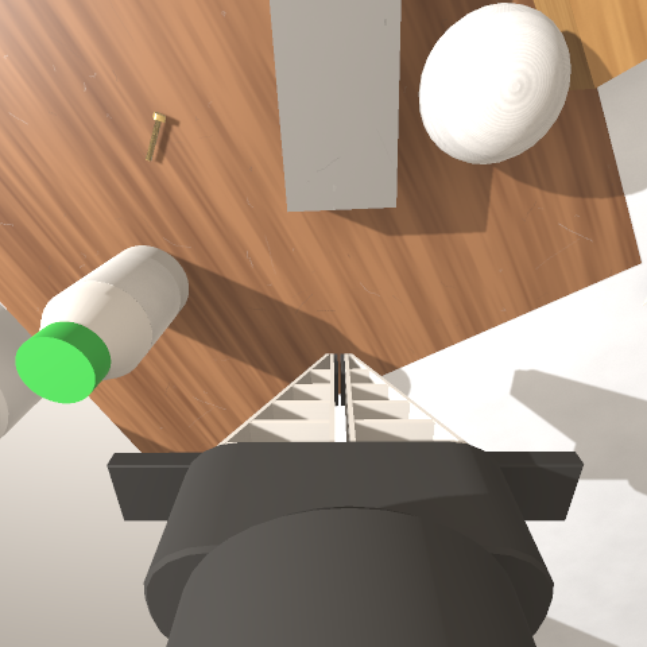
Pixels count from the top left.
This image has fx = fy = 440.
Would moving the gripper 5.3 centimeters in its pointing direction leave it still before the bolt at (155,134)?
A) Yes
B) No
A
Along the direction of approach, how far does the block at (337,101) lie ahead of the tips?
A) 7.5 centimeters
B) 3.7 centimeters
B
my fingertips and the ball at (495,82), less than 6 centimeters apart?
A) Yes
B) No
B
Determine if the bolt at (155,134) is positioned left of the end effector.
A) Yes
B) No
A
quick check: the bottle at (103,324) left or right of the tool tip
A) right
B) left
B
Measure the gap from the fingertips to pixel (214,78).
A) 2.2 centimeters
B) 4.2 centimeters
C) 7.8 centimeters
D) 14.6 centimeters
D
